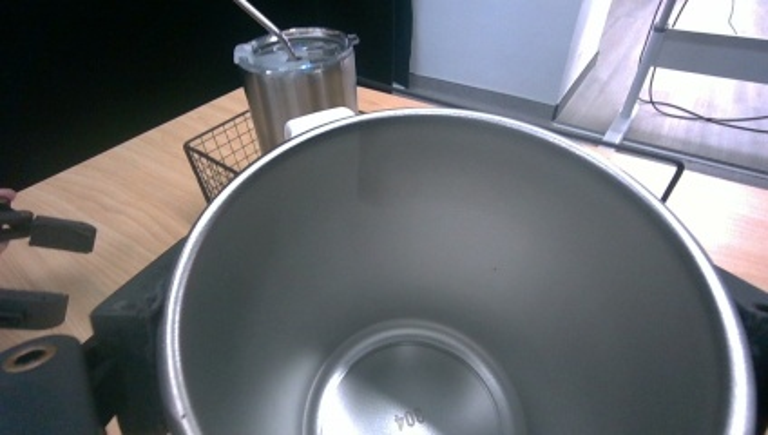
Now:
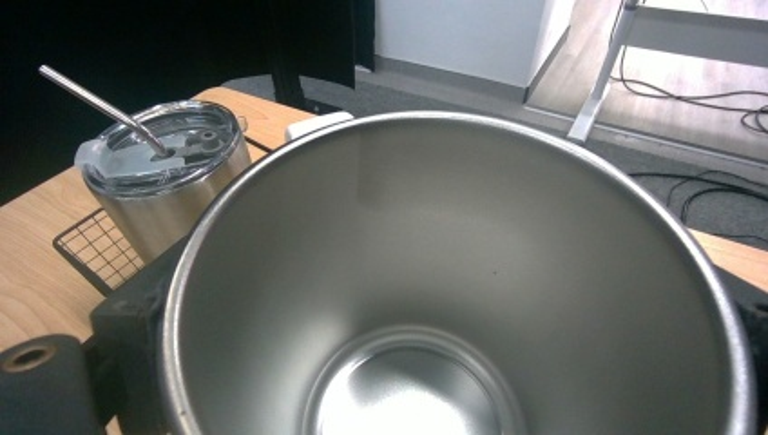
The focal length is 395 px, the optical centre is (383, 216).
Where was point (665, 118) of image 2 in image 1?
[695, 138]
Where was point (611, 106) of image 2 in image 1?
[640, 125]
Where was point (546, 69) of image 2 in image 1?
[575, 90]
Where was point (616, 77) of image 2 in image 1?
[645, 98]
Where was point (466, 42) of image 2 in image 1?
[498, 61]
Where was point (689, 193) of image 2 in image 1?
hidden
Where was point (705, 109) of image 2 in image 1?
[736, 131]
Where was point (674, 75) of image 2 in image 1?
[704, 98]
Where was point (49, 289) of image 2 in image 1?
[160, 202]
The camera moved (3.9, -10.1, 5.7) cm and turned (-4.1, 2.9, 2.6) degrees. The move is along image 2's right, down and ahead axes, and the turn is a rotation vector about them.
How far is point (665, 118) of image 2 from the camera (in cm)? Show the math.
Match in image 1: (695, 138)
Lens distortion: small
With the camera's turn undone = (695, 138) rotated by (4.1, -2.9, -2.6) degrees = (665, 98)
Shift in y = 98 - 118 = -20 px
Pixels from centre = 98 - 216 = -118 px
Depth = (focal length · move down - pixels from centre · move ahead) / shift = (395 · (-10.1) - (-118) · 5.7) / (-20) = (-3989.5 - (-672.6)) / (-20) = -3316.9 / (-20) = 165.8 cm
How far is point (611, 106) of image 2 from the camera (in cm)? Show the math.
Match in image 1: (640, 125)
Lens distortion: small
With the camera's turn undone = (640, 125) rotated by (4.1, -2.9, -2.6) degrees = (612, 87)
Shift in y = 87 - 106 = -19 px
Pixels from centre = 87 - 216 = -129 px
Depth = (focal length · move down - pixels from centre · move ahead) / shift = (395 · (-10.1) - (-129) · 5.7) / (-19) = (-3989.5 - (-735.3)) / (-19) = -3254.2 / (-19) = 171.3 cm
